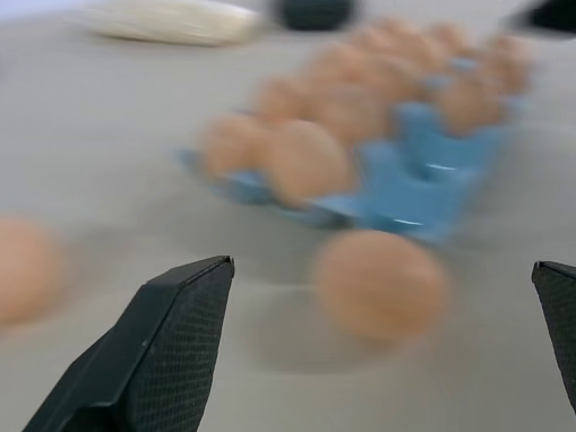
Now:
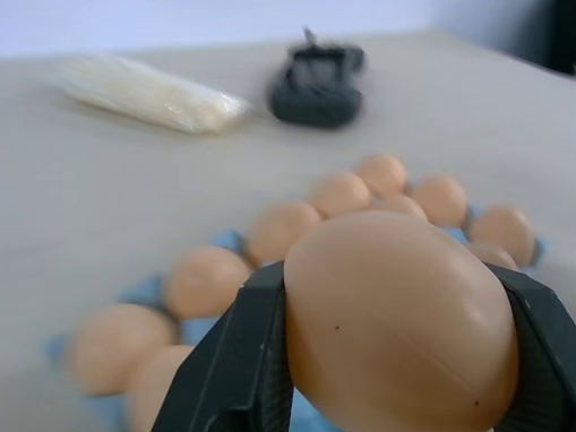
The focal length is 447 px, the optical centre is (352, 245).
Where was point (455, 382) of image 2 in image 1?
moved
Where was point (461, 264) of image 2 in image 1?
moved
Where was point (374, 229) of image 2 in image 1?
moved
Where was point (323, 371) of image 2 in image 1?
moved
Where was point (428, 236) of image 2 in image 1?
moved
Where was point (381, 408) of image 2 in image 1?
moved
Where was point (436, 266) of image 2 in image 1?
moved
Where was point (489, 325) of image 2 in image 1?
moved
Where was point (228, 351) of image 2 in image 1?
on the gripper
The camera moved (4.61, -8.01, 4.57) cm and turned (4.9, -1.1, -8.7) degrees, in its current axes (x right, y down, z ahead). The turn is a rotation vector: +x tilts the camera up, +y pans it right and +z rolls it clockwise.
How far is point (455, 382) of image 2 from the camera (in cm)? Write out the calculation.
Same point in image 1: it moved, so can't triangulate
Depth by eye ≈ 6.9 cm
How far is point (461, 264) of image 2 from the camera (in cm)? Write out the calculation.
Same point in image 1: it moved, so can't triangulate
Depth by eye ≈ 7.8 cm
